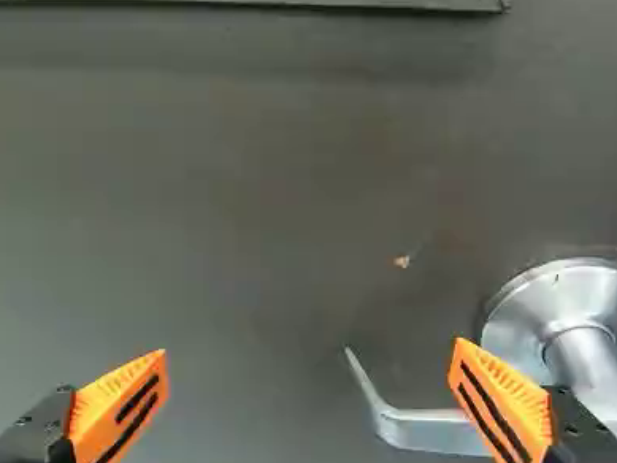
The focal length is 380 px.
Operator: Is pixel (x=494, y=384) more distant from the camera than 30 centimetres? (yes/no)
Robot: No.
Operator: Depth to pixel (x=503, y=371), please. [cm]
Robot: 15.0 centimetres.
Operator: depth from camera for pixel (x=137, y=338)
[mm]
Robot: 250 millimetres.
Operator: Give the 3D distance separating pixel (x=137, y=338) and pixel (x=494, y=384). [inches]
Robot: 8.6 inches.
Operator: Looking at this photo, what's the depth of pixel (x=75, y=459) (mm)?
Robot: 108 millimetres.
